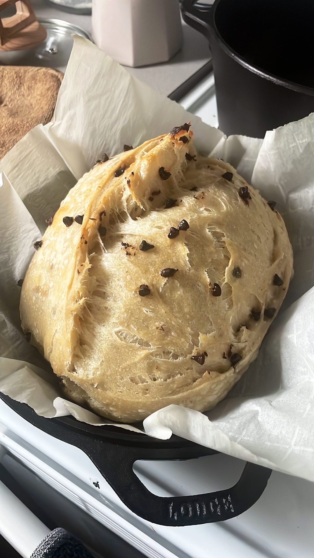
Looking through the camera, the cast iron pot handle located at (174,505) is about 41.4 cm away.
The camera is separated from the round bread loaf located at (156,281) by 44.9 cm.
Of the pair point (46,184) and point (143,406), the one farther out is point (46,184).
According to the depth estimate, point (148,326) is 44.5 cm from the camera.
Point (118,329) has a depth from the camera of 44.8 cm.
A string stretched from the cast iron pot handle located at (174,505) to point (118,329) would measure 12.5 cm.
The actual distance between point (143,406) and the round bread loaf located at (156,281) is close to 9.0 cm.
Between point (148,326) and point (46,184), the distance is 18.9 cm.
